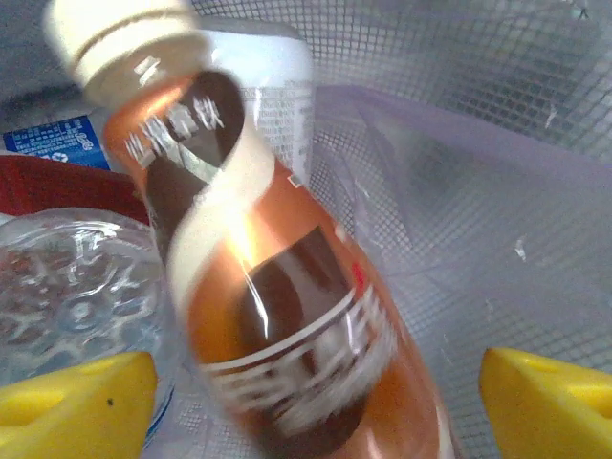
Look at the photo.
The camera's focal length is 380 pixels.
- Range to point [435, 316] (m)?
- About 0.152 m.
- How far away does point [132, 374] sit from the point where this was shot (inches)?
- About 3.3 in.
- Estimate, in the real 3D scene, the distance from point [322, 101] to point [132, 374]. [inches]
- About 5.1 in.
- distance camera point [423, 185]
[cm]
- About 14.9 cm.
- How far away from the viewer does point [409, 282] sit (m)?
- About 0.162 m.
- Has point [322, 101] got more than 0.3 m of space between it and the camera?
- Nope.
